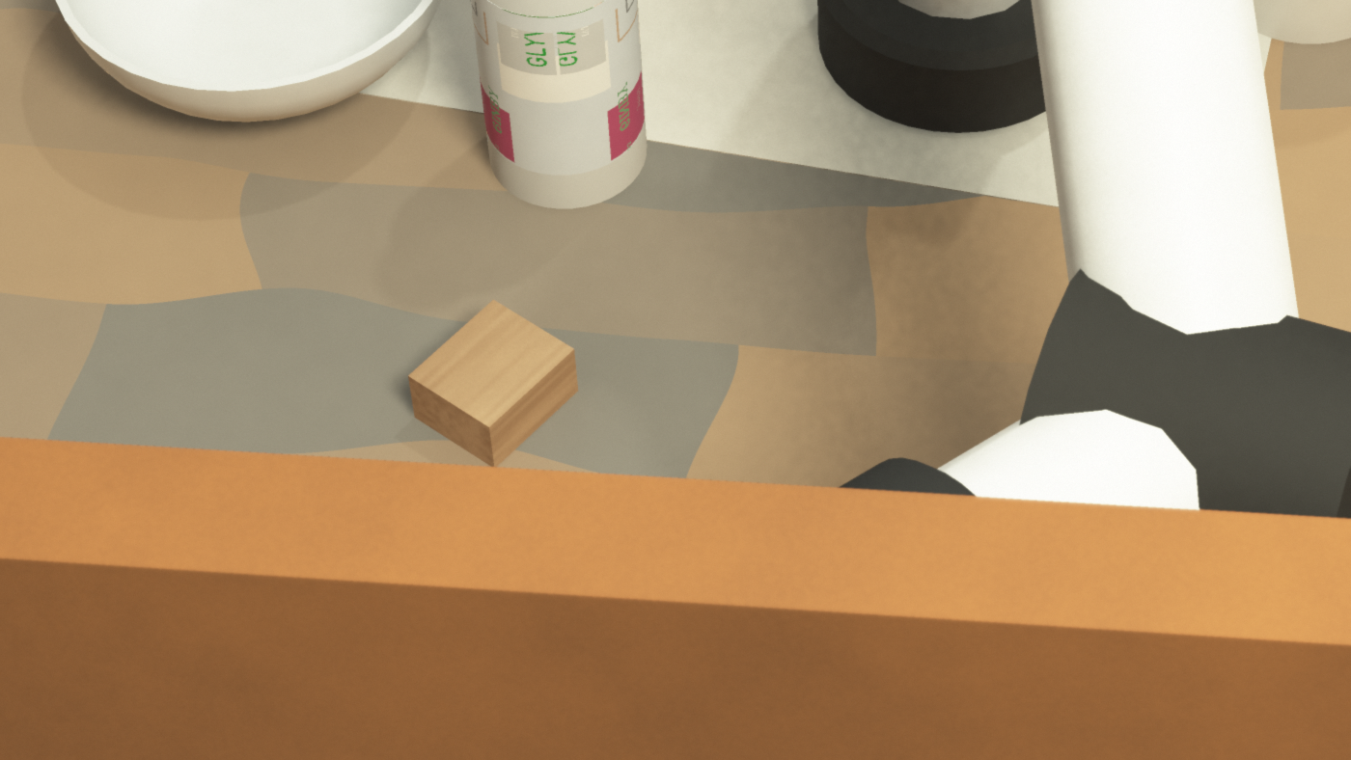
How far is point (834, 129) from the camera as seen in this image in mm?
1050

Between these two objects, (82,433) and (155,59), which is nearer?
(82,433)

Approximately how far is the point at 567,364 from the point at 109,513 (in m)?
0.533

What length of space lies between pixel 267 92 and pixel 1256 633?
0.636 meters

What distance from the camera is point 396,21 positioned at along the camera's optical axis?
1.075 metres

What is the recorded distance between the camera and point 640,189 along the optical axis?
40.84 inches

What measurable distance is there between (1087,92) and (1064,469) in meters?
0.092

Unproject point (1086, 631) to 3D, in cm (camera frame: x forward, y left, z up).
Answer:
(42.4, -5.2, -3.2)

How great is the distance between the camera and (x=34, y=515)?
1.450 ft

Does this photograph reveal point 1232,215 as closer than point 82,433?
Yes

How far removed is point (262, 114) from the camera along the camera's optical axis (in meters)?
1.028

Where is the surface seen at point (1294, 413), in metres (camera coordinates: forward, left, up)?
(0.736, -0.135, -0.007)

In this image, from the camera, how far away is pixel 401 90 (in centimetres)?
106.9

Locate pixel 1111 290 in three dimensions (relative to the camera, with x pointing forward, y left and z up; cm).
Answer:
(76.0, -9.8, 2.0)

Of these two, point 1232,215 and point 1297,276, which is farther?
point 1297,276

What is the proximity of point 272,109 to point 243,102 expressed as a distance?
1.0 centimetres

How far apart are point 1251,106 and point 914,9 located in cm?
27.8

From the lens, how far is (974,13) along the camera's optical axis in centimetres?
102.8

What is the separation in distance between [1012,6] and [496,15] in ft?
0.540

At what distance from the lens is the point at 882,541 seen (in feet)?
1.423

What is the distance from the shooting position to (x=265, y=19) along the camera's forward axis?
1.086 m

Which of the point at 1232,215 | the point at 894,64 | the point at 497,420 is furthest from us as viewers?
the point at 894,64

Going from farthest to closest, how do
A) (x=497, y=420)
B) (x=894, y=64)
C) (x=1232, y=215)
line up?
(x=894, y=64), (x=497, y=420), (x=1232, y=215)
